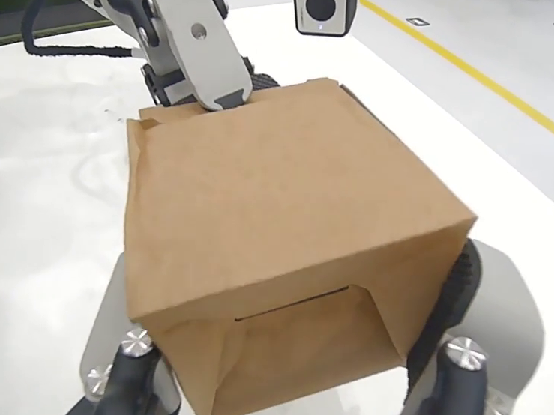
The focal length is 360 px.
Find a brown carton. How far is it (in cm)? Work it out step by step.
Pixel: (294, 247)
Edges: (126, 276), (474, 217)
Size in pixels = sqrt((474 - 126)^2 + (276 - 217)^2) = 353 px
Actual size: about 7.9 cm
Depth = focal length * actual size / size in pixels = 360 * 7.9 / 353 = 8.1 cm
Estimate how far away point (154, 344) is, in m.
0.081
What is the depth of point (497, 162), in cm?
35.3
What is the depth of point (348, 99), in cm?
11.9
